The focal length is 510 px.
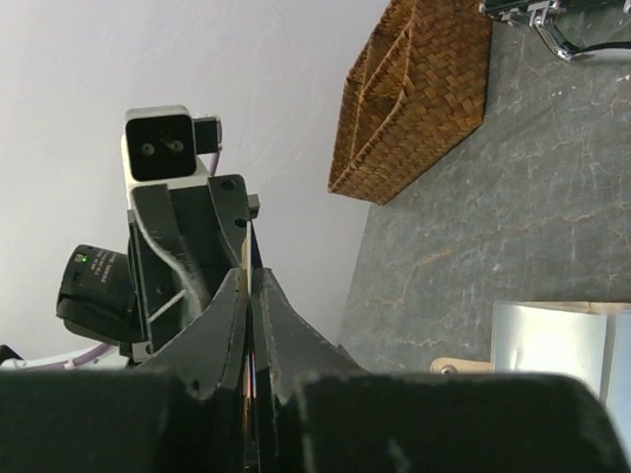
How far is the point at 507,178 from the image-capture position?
412 mm

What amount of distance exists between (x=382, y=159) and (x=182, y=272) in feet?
1.201

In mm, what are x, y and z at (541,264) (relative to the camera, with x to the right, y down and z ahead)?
(145, 18, 348)

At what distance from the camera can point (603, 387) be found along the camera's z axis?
0.878 feet

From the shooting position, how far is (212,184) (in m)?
0.287

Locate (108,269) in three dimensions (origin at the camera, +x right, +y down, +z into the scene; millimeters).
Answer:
(-144, 23, 340)

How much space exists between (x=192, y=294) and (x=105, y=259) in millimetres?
150

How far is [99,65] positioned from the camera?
2.426 ft

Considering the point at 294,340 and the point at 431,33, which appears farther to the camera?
the point at 431,33

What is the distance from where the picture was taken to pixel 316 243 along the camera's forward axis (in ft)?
2.657

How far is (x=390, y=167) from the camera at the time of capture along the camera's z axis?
0.573m

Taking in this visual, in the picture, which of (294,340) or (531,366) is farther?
(531,366)

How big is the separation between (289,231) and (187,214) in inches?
20.82

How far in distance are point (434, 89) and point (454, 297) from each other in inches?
7.15

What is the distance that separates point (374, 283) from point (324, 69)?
0.354 meters

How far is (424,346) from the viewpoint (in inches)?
19.07

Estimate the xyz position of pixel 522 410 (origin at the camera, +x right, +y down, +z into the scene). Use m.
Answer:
(0.013, 0.011, 0.034)

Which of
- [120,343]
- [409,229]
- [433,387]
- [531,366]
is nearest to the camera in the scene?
[433,387]

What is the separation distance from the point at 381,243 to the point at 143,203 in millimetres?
440

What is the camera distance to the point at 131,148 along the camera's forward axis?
11.46 inches

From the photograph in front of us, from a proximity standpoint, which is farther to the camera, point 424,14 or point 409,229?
point 409,229

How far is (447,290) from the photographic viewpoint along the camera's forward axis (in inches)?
18.32

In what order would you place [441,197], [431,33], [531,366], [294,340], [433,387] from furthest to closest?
[441,197]
[431,33]
[531,366]
[294,340]
[433,387]
